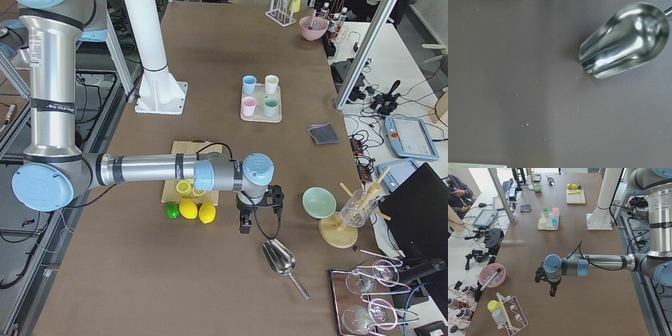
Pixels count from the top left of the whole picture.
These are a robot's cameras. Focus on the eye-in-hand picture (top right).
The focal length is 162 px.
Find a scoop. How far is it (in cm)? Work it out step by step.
Location: (625, 40)
Edge pixels: (611, 16), (646, 62)
Size in pixels = √((646 - 611)² + (62 - 16)²) = 58 px
Actual size ≈ 9.7 cm
Depth = focal length · actual size / size in pixels = 162 · 9.7 / 58 = 27.1 cm
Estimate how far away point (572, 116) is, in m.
0.313
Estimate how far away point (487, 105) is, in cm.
31.5
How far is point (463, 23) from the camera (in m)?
0.303
